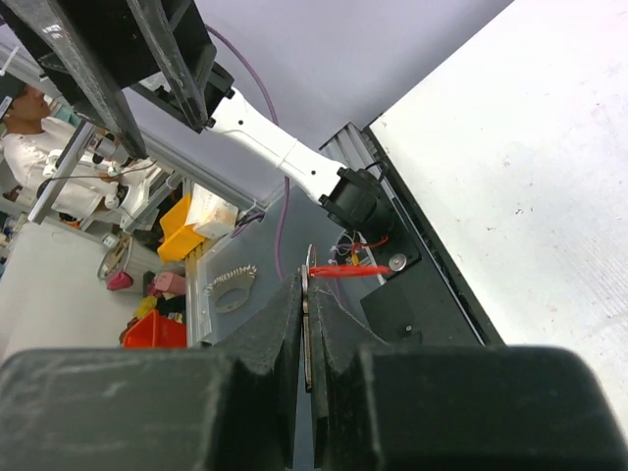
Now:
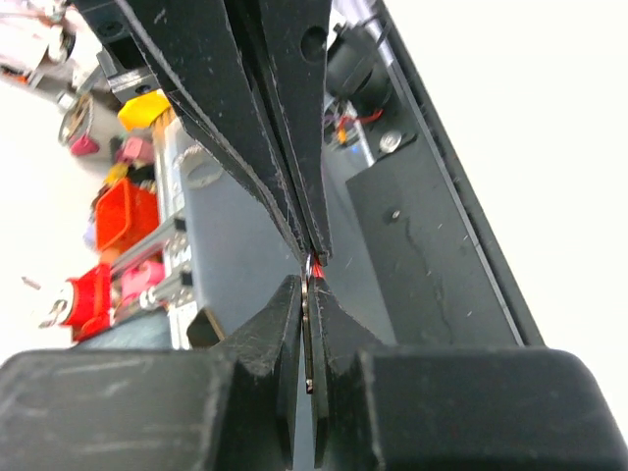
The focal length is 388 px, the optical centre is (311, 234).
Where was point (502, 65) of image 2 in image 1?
[486, 193]
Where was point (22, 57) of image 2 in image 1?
[80, 206]
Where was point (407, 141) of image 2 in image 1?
[413, 261]
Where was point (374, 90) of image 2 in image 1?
[380, 219]
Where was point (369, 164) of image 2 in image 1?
[381, 284]
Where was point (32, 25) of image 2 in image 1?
[95, 181]
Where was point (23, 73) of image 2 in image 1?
[76, 219]
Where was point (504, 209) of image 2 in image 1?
[508, 317]
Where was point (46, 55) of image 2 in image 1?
[101, 204]
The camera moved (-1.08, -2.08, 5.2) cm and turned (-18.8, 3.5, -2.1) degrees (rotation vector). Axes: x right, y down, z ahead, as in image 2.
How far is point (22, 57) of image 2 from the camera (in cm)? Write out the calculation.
Same point in image 1: (80, 206)
Lens distortion: small
Corrected for the turn = (80, 206) rotated by (18.8, -3.5, 2.1) degrees = (28, 55)
Disparity in x = 28 - 22 = 6 px, too small to triangulate
Estimated depth: about 125.0 cm
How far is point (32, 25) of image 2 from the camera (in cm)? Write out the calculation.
Same point in image 1: (95, 181)
Lens distortion: small
Corrected for the turn = (95, 181) rotated by (18.8, -3.5, 2.1) degrees = (40, 24)
Disparity in x = 40 - 32 = 8 px, too small to triangulate
Estimated depth: about 113.5 cm
